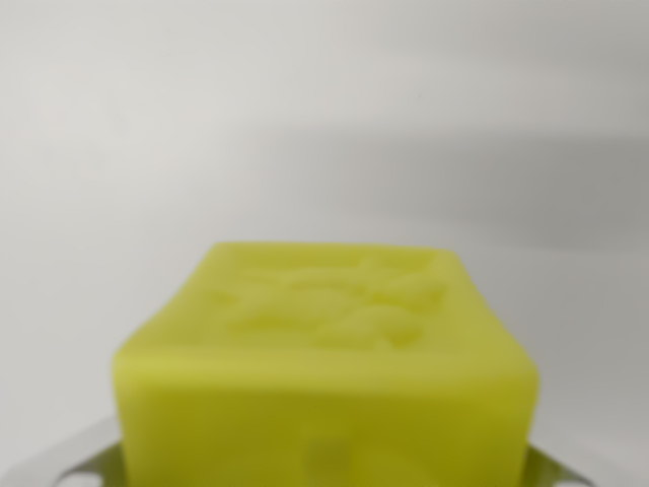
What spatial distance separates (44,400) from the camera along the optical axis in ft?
1.08

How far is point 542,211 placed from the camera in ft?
0.93

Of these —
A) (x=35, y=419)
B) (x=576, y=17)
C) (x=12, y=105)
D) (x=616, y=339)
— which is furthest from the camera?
(x=35, y=419)

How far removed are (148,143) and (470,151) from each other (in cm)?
17.3

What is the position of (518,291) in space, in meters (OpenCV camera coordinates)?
(0.107, 0.027, 0.297)

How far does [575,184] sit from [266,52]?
0.18 metres

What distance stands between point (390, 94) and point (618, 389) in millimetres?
221

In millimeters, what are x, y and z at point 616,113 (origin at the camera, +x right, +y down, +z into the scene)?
(146, -68, 267)

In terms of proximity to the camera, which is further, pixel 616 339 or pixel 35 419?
pixel 35 419

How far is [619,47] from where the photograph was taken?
0.26 m

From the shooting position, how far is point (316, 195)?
28.4cm

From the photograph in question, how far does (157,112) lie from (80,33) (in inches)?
2.08

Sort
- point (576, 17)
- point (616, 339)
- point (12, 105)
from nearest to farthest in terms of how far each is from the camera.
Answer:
point (576, 17) < point (12, 105) < point (616, 339)

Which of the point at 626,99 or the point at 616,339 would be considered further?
the point at 616,339

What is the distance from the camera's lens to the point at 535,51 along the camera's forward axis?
0.853 feet

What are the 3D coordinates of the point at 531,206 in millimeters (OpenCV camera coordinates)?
(109, -21, 283)

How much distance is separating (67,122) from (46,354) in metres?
0.14

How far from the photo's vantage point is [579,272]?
29.2cm

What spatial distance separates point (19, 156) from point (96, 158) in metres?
0.04

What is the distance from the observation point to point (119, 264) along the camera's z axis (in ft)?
0.98

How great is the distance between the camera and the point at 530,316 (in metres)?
0.30

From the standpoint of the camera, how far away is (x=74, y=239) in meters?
0.30

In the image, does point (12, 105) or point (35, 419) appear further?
point (35, 419)
